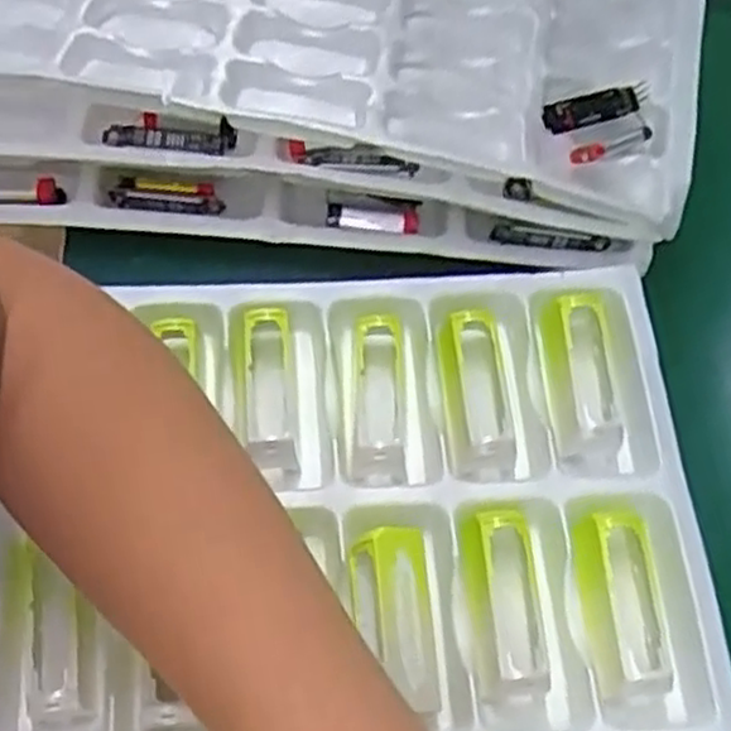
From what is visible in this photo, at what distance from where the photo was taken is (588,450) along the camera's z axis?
0.438 m

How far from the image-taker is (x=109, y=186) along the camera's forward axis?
55.5cm

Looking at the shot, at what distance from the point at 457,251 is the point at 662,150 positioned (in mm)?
130

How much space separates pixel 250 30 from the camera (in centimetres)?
54.2

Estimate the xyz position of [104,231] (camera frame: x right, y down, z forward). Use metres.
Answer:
(-0.157, -0.078, 0.534)

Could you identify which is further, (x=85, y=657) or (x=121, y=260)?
(x=121, y=260)

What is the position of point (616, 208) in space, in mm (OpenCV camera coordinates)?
(139, -84, 526)

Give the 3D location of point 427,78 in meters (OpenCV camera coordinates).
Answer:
(0.034, -0.166, 0.555)

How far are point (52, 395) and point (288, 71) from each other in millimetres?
299

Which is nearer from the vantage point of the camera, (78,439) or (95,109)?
(78,439)

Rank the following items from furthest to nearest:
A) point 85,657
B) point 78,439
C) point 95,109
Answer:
point 95,109, point 85,657, point 78,439

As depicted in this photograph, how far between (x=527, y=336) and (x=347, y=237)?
14.2 cm

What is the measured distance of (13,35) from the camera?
1.720 feet

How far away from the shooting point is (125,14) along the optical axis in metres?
0.543

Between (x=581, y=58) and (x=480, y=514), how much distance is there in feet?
1.035

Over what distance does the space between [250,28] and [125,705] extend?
38.8 centimetres

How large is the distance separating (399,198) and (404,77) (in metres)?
0.069

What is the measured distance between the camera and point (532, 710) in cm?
37.4

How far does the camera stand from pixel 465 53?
564 millimetres

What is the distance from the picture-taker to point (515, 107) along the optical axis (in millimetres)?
531

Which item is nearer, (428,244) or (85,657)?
(85,657)

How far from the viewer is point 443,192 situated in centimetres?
54.0

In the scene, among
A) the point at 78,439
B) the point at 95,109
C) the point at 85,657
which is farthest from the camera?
the point at 95,109
